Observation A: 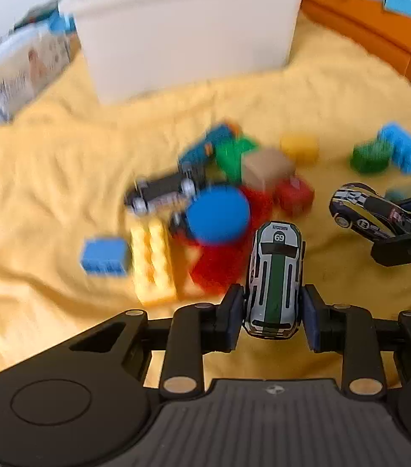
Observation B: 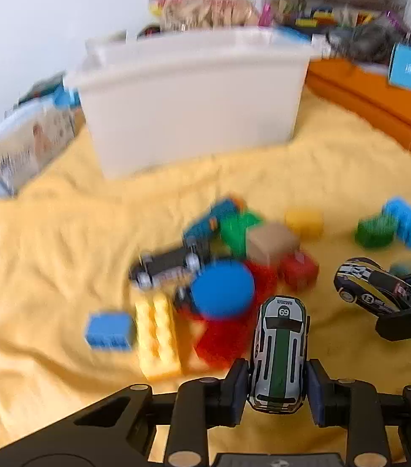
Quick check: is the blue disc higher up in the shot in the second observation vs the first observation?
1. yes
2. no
2. no

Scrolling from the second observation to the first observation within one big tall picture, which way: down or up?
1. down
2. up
1. down

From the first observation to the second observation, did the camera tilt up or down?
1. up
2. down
1. up

